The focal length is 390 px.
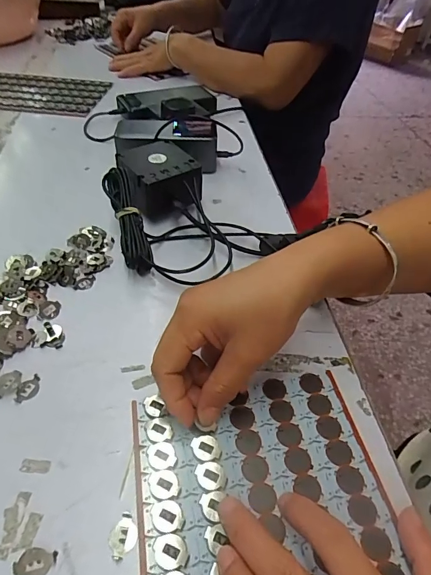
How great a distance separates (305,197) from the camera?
97.6cm

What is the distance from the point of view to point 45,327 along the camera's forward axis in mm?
331

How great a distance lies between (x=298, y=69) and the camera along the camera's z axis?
2.179ft

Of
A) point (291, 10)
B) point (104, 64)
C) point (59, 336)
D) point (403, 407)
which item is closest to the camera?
point (59, 336)

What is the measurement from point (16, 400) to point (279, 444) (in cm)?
19.4

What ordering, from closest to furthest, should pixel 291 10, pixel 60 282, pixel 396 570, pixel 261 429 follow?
1. pixel 396 570
2. pixel 261 429
3. pixel 60 282
4. pixel 291 10

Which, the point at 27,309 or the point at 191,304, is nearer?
the point at 191,304

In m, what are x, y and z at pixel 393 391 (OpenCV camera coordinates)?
(0.535, 0.311, 1.163)

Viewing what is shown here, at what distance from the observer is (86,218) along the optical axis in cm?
49.5

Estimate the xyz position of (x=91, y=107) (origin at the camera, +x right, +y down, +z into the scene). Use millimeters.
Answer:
(-209, -304, 656)

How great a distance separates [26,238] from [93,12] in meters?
0.915

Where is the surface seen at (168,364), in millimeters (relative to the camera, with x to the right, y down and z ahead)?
(-30, 50, 250)

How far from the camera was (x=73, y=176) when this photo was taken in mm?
520

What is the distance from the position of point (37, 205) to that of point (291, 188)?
628 mm

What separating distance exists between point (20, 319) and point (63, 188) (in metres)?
0.240

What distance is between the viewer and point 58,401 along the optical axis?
28.9cm

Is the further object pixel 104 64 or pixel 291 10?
pixel 104 64

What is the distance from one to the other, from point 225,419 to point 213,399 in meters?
0.029

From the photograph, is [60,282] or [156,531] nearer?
[156,531]

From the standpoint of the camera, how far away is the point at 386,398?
1138 mm

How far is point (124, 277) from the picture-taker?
0.380m

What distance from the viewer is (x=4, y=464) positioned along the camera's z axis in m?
0.256

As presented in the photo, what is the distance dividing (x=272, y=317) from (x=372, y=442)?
11.9 cm
